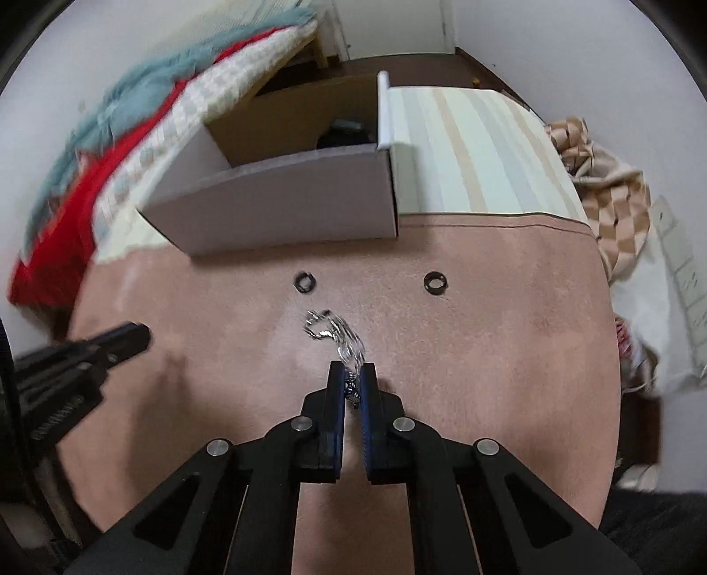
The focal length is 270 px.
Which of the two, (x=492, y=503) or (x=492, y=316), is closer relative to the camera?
(x=492, y=503)

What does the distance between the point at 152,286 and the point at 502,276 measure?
279 mm

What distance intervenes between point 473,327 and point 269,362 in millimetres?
116

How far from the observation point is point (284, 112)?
19.0cm

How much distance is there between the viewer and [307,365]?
0.145m

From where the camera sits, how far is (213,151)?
213mm

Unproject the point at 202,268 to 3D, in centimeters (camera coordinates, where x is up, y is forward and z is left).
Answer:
(2.5, 19.4, 12.0)

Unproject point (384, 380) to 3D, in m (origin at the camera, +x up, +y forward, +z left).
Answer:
(-0.041, 0.134, -0.016)

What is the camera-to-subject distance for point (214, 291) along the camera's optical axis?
0.594ft

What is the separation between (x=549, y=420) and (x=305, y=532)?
14.2 centimetres

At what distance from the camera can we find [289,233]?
0.565 feet

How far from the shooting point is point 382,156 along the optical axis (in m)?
0.112

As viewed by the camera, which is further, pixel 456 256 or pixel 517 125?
pixel 517 125

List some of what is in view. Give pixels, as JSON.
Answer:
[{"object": "checked cloth", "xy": [606, 186]}, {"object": "silver chain bracelet", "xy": [338, 335]}]

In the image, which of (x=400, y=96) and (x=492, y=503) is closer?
(x=492, y=503)

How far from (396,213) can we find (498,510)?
14.6 centimetres

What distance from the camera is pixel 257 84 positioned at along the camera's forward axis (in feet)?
2.109

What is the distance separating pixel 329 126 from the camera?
202mm
